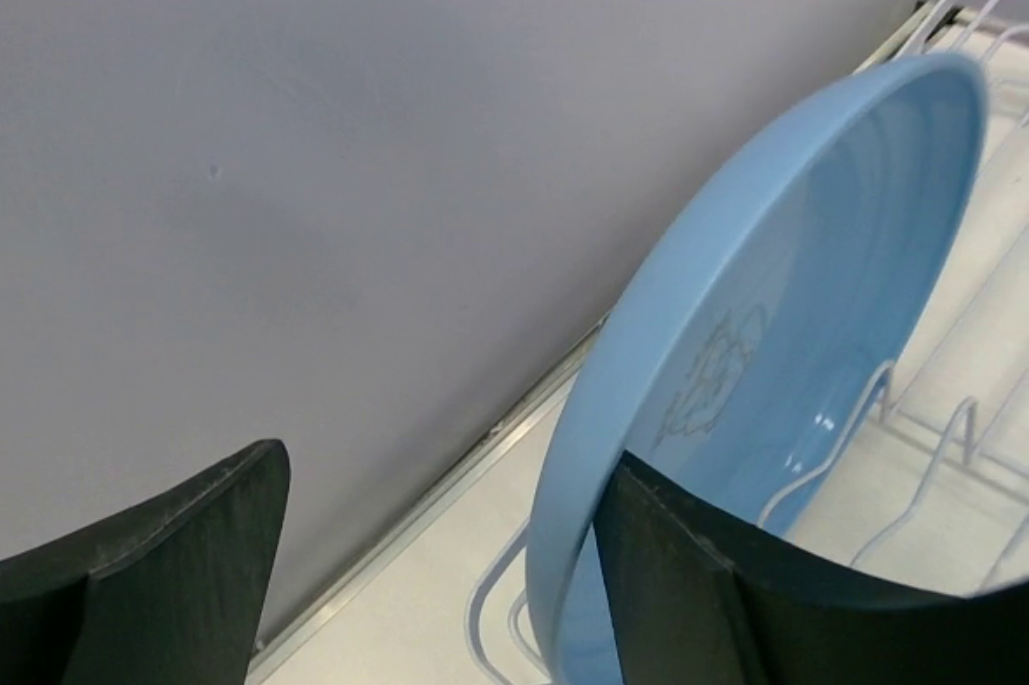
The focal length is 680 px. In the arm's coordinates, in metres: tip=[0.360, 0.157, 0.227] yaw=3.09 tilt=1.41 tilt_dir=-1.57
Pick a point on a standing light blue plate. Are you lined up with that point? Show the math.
Standing light blue plate: pixel (770, 368)
Going straight down, the gripper lands at: (583, 624)
Offset right in the picture: about 0.085 m
Offset up in the picture: about 0.056 m
Picture right, in the arm's axes = (cos(yaw), sin(yaw)) = (cos(3.09), sin(3.09)) = (-0.999, 0.052)
Picture up, in the arm's axes = (-sin(yaw), cos(yaw)) = (-0.052, -0.999)
Move = offset right * picture right + offset up * picture up = 0.085 * (-0.999, 0.052) + 0.056 * (-0.052, -0.999) = (-0.088, -0.052) m
New position = tip + move = (0.360, 0.157) + (-0.088, -0.052) = (0.272, 0.105) m
Distance to move = sqrt((-0.088)^2 + (-0.052)^2) = 0.102 m
Lined up (within 0.02 m)? 0.102 >= 0.02, so no
